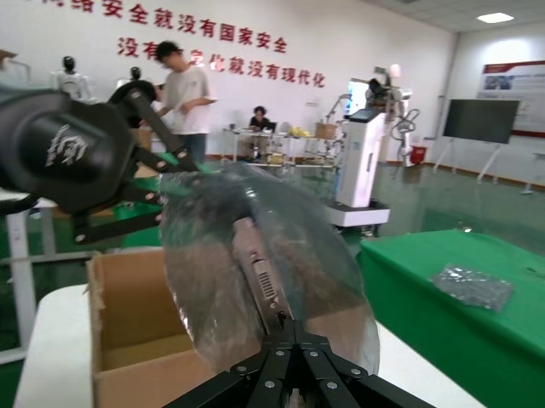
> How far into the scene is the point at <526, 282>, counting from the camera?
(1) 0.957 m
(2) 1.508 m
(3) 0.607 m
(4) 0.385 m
(1) 0.957 m
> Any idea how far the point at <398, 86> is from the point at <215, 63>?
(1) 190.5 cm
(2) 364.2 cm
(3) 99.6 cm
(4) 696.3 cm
(2) 364.2 cm
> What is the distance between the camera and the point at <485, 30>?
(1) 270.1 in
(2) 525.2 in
(1) 270.1 in
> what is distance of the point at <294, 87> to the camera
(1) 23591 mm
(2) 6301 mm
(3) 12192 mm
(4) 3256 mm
(2) 6301 mm
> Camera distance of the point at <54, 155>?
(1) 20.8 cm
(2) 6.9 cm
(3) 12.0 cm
(1) 20.8 cm
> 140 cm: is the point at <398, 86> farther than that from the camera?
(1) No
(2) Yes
(2) Yes
